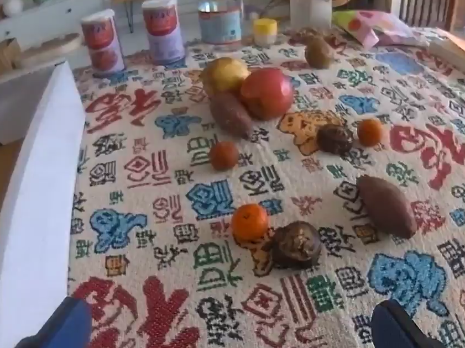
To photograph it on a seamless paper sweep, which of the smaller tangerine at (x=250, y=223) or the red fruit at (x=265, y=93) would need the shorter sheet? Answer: The smaller tangerine.
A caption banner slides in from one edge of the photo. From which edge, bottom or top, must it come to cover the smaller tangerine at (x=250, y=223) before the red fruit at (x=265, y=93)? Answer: Bottom.
